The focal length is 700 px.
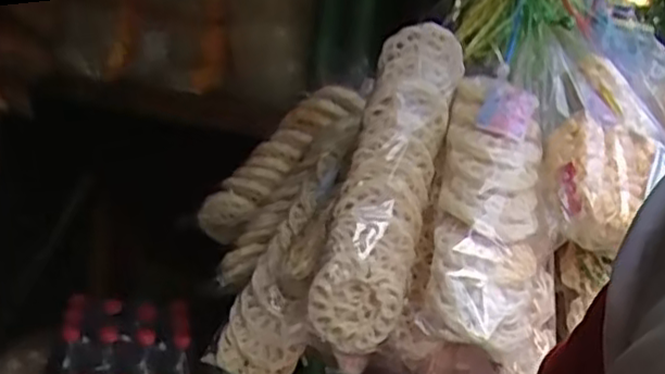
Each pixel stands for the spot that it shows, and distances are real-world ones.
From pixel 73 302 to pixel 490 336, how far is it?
0.77m

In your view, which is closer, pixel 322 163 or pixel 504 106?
pixel 504 106

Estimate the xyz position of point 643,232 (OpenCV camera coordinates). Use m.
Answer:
(0.133, 0.019, 0.302)

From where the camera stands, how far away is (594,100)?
84.3 centimetres

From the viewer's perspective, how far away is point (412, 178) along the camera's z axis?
0.78 meters

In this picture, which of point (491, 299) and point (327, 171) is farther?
point (327, 171)

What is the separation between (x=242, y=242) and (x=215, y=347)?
0.18 meters

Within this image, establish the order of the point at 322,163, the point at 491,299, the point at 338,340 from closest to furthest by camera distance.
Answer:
1. the point at 491,299
2. the point at 338,340
3. the point at 322,163

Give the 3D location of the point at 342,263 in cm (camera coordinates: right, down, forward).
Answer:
(1.1, 8.1, 74.7)

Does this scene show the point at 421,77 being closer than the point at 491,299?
No

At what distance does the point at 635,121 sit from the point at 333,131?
40.5cm

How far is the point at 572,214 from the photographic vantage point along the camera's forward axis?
74.4 cm

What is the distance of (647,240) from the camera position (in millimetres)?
300

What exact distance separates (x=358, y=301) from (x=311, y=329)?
2.33 inches

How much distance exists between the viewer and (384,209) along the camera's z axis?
0.76 meters

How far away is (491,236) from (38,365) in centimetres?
115.7

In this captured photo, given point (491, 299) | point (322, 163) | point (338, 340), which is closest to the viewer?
point (491, 299)

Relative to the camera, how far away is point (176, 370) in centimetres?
120.1

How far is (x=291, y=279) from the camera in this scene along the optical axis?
828mm

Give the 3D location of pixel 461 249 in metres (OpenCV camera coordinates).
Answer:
(0.130, 0.063, 0.711)

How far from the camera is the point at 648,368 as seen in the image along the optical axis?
242 millimetres

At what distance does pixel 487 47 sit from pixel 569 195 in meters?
0.29

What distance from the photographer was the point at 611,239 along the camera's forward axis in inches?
30.60
